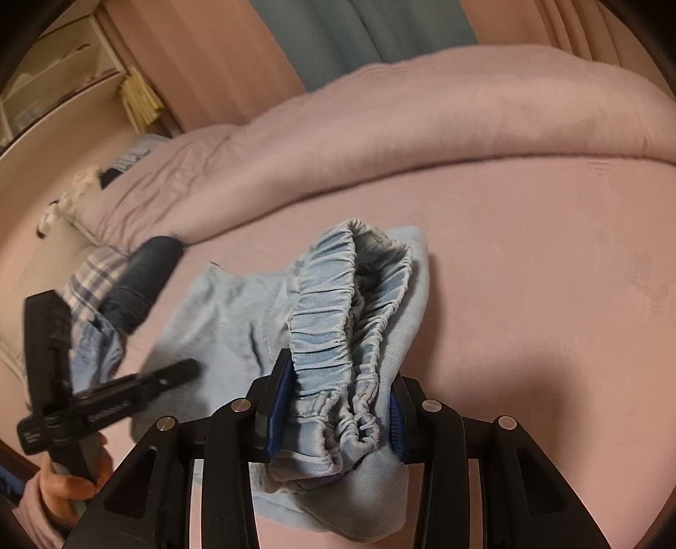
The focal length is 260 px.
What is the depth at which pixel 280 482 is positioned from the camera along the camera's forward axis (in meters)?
0.08

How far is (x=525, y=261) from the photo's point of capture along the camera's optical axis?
0.435 feet

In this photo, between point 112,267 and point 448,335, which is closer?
point 448,335

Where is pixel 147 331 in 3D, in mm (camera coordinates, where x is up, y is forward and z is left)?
(-74, 364, 328)

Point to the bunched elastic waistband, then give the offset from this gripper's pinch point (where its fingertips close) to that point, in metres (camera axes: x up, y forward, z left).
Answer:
[338, 321], offset (0.025, -0.034, 0.000)

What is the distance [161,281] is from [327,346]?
508mm

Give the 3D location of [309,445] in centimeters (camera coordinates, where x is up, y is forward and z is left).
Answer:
(-5.3, 7.7, 0.9)

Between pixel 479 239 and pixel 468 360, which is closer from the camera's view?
pixel 468 360

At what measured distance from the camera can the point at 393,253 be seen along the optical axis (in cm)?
12.2

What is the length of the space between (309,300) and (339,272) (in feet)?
0.05

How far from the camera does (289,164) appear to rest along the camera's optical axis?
1.000 ft

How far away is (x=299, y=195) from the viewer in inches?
12.89

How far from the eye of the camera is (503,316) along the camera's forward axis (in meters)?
0.12

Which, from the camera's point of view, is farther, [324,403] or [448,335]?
[448,335]

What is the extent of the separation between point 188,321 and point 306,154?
235 mm

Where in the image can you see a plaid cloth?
[91,275]

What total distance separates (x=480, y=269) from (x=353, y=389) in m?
0.11

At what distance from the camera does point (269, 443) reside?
2.51 inches

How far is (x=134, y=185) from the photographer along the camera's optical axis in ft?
2.30
